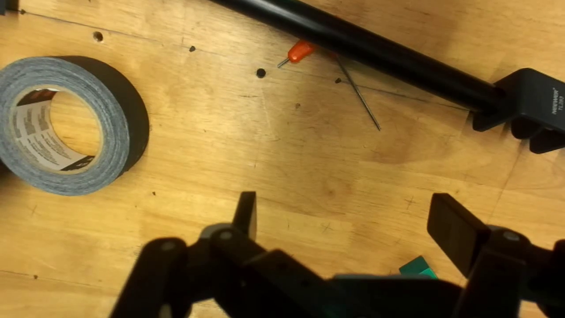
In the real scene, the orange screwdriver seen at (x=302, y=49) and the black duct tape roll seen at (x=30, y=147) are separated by 27.1cm, point to point.
